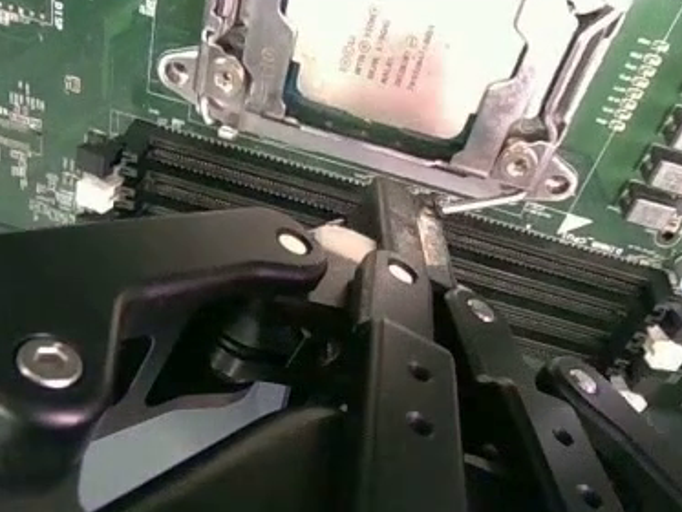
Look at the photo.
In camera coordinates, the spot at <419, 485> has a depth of 7.3 cm.
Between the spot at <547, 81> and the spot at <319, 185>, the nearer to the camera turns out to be the spot at <547, 81>.
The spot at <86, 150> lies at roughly 16.9 cm from the camera.
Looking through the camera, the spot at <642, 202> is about 16.9 cm away.
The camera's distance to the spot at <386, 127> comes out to 17.0 cm.
